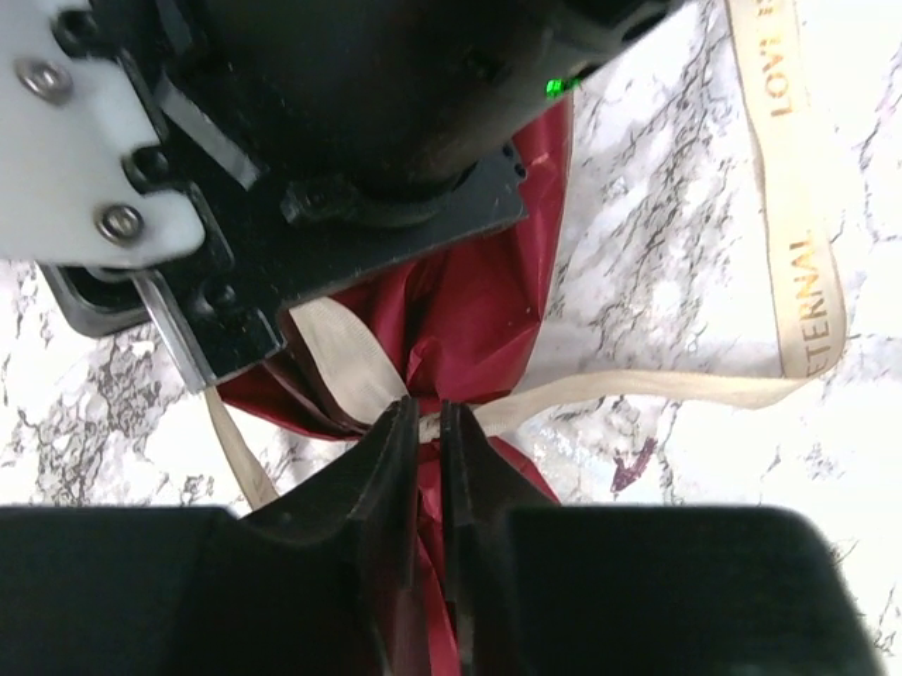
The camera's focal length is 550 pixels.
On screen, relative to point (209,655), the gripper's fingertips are higher.
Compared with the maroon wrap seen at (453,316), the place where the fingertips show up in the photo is lower.
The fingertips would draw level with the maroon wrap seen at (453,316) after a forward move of 0.037 m.
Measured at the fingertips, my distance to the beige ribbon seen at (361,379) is 0.035 m.
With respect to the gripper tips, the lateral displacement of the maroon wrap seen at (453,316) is 0.006 m to the right.
